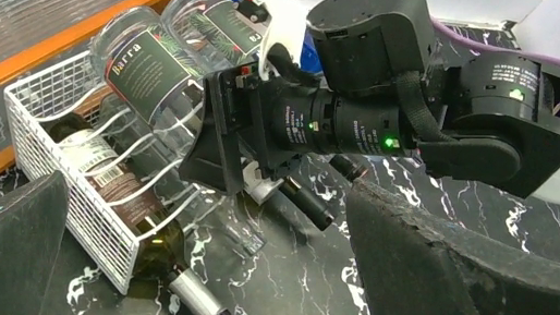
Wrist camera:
The forward offset of the wine bottle at x=160, y=265 from the gripper's fingertips along the approach axis is 0.110 meters.
In the left-right direction, the wine bottle at x=160, y=265 is displaced from the claw by 0.048 meters left.
